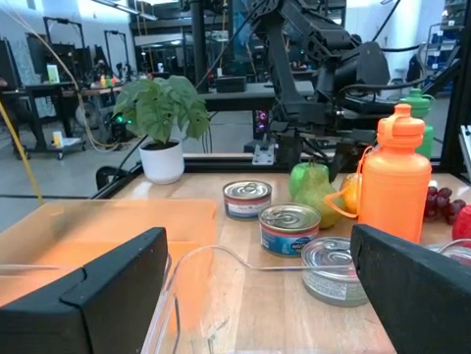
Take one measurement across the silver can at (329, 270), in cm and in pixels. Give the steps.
Actual size ≈ 8.2 cm
Edges: (319, 239), (340, 305)
Apparent size = √((340 - 319)² + (305 - 239)²) = 69 px
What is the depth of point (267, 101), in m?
1.110
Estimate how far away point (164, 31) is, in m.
4.984
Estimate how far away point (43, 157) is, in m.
4.100
